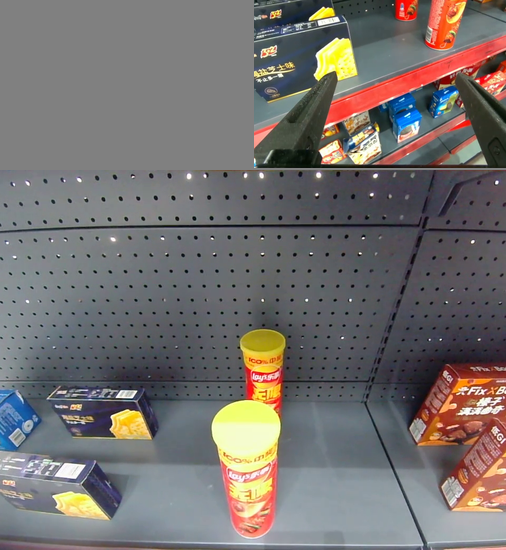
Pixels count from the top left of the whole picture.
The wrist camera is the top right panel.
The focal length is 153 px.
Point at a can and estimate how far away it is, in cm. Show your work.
Pixel: (445, 25)
Edges: (428, 21), (458, 26)
Size in pixels = √((458 − 428)² + (26 − 21)²) = 30 px
Real size ≈ 6.2 cm
Distance = focal length × real size ÷ size in pixels = 153 × 6.2 ÷ 30 = 31.6 cm
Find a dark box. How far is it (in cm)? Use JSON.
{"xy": [281, 69], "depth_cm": 22.1}
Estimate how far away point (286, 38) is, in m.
0.20
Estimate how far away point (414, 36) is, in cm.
38.8
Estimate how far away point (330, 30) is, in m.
0.21
